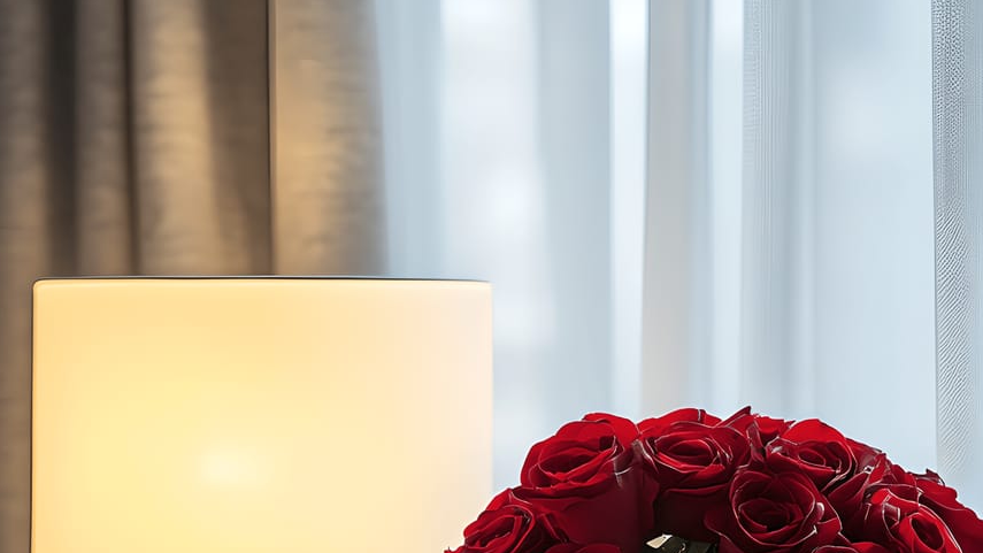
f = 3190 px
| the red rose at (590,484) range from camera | 1.66 metres |
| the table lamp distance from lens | 1.84 metres |
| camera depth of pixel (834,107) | 2.01 metres |
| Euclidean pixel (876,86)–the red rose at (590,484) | 0.47 metres |
